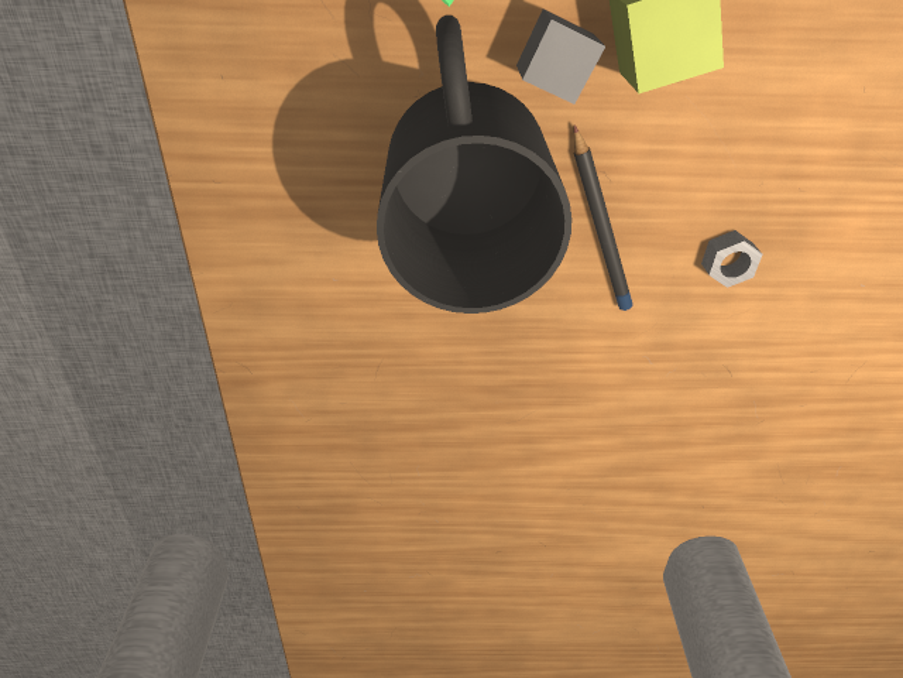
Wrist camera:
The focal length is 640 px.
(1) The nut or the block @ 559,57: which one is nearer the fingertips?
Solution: The block.
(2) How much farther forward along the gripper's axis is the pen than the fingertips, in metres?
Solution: 0.248 metres.
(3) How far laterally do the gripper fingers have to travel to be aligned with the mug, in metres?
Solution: 0.011 metres to the right.
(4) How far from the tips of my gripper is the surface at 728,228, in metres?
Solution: 0.308 metres.
